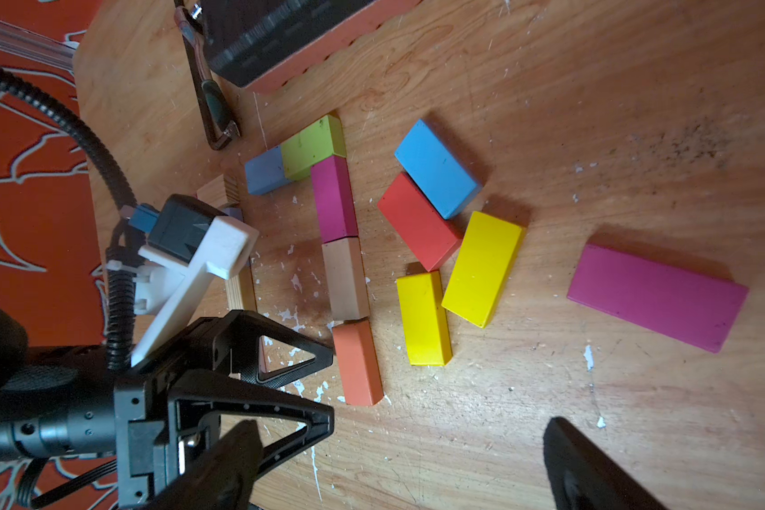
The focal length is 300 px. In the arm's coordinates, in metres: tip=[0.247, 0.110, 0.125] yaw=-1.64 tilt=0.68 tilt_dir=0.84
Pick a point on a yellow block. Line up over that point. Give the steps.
Yellow block: pixel (494, 237)
Spot straight below the gripper: (502, 339)
Error right in the picture ≈ -0.001 m
Error up in the picture ≈ 0.059 m
Picture right, in the arm's axes = (cos(yaw), sin(yaw)) = (cos(-1.64), sin(-1.64)) = (-0.069, -0.998)
Picture up, in the arm's axes = (-sin(yaw), cos(yaw)) = (0.998, -0.069)
Move = error right × picture right + error up × picture up = -0.001 × (-0.069, -0.998) + 0.059 × (0.998, -0.069) = (0.059, -0.003) m
New position = tip + move = (0.247, 0.110) + (0.059, -0.003) = (0.306, 0.107) m
Length of the move = √(0.059² + (-0.003)²) = 0.059 m
Already lined up (within 0.02 m)? 0.059 ≥ 0.02, so no
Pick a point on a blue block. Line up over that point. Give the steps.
Blue block: pixel (444, 181)
Spot straight below the gripper: (502, 339)
Error right in the picture ≈ -0.034 m
Error up in the picture ≈ 0.092 m
Picture right, in the arm's axes = (cos(yaw), sin(yaw)) = (cos(-1.64), sin(-1.64)) = (-0.069, -0.998)
Picture up, in the arm's axes = (-sin(yaw), cos(yaw)) = (0.998, -0.069)
Move = error right × picture right + error up × picture up = -0.034 × (-0.069, -0.998) + 0.092 × (0.998, -0.069) = (0.094, 0.028) m
New position = tip + move = (0.247, 0.110) + (0.094, 0.028) = (0.341, 0.138) m
Length of the move = √(0.094² + 0.028²) = 0.098 m
Already lined up (within 0.02 m)? 0.098 ≥ 0.02, so no
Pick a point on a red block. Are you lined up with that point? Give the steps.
Red block: pixel (431, 237)
Spot straight below the gripper: (502, 339)
Error right in the picture ≈ -0.042 m
Error up in the picture ≈ 0.059 m
Picture right, in the arm's axes = (cos(yaw), sin(yaw)) = (cos(-1.64), sin(-1.64)) = (-0.069, -0.998)
Picture up, in the arm's axes = (-sin(yaw), cos(yaw)) = (0.998, -0.069)
Move = error right × picture right + error up × picture up = -0.042 × (-0.069, -0.998) + 0.059 × (0.998, -0.069) = (0.062, 0.038) m
New position = tip + move = (0.247, 0.110) + (0.062, 0.038) = (0.309, 0.148) m
Length of the move = √(0.062² + 0.038²) = 0.073 m
Lined up (within 0.02 m)? 0.073 ≥ 0.02, so no
